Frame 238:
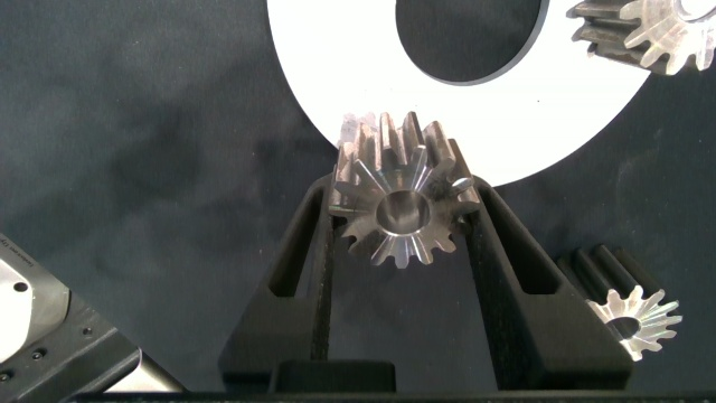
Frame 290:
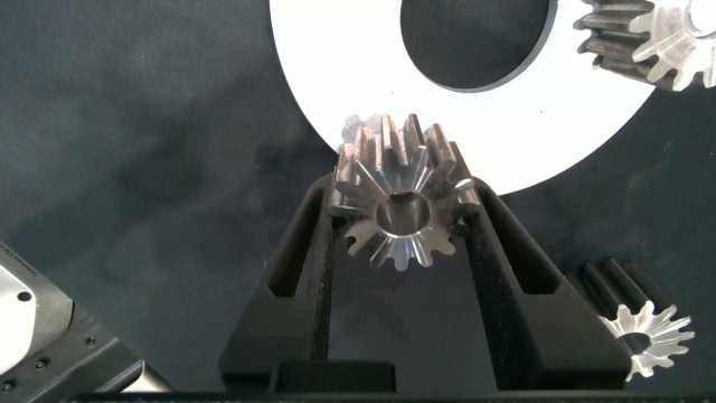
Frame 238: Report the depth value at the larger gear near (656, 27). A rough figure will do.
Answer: The distance between the lens and the larger gear near (656, 27) is 10 cm.
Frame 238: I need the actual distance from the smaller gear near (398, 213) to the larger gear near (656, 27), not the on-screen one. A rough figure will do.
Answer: In the real scene, the smaller gear near (398, 213) and the larger gear near (656, 27) are separated by 9 cm, point to point.
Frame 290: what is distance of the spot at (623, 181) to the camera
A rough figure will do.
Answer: The range from the camera to the spot at (623, 181) is 15 cm.
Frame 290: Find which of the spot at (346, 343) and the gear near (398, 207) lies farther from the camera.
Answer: As for the spot at (346, 343) and the gear near (398, 207), the farther away is the spot at (346, 343).
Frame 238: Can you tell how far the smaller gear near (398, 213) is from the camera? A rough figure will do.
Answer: Relative to the camera, the smaller gear near (398, 213) sits at a depth of 10 cm.
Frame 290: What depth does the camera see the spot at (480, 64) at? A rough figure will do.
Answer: The spot at (480, 64) sits 13 cm from the camera.
